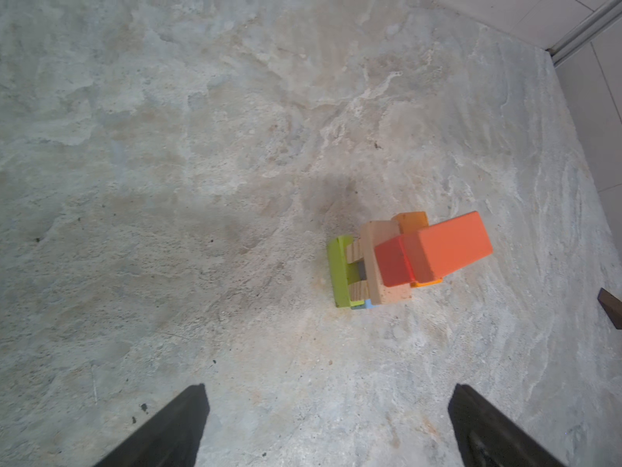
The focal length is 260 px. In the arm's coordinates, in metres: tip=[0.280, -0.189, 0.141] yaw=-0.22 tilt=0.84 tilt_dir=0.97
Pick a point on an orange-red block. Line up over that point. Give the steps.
Orange-red block: pixel (437, 246)
Spot straight below the gripper: (261, 363)
Offset right in the picture ~ 0.081 m
Offset up in the picture ~ 0.067 m
Picture right, in the arm's axes = (cos(yaw), sin(yaw)) = (cos(-0.22), sin(-0.22)) = (0.976, -0.218)
Picture up, in the arm's axes = (-sin(yaw), cos(yaw)) = (0.218, 0.976)
Move = offset right * picture right + offset up * picture up = 0.081 * (0.976, -0.218) + 0.067 * (0.218, 0.976) = (0.094, 0.048) m
Target = tip + move = (0.280, -0.189) + (0.094, 0.048) = (0.374, -0.141) m
Length of the move = sqrt(0.094**2 + 0.048**2) = 0.106 m
Lined up to begin with (within 0.02 m)? 0.106 >= 0.02, so no
